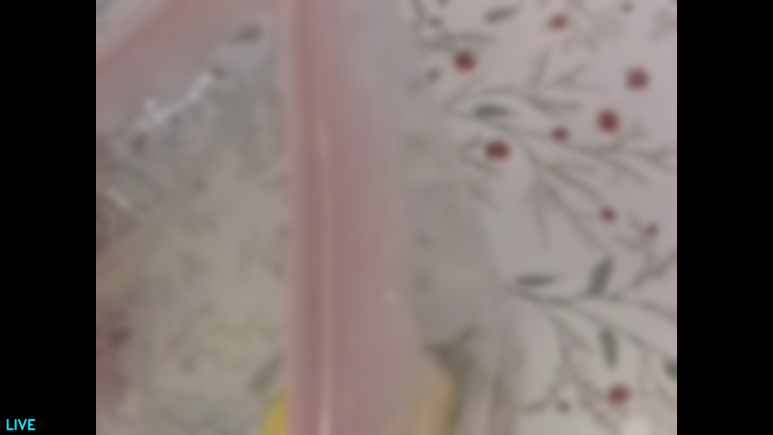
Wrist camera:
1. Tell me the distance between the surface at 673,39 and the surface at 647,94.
Best guess: 0.052 meters.
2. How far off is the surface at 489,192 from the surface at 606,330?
About 0.109 meters apart.
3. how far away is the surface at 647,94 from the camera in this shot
Roughly 0.426 meters.
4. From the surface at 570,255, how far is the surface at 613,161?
The distance is about 0.067 meters.
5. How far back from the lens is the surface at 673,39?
0.441 meters or so.
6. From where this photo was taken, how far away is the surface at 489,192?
The surface at 489,192 sits about 0.416 meters away.
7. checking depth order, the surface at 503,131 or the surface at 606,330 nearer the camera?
The surface at 606,330 is closer.
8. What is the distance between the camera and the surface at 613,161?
That's 0.410 meters.
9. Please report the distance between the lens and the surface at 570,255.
It's about 0.389 meters away.
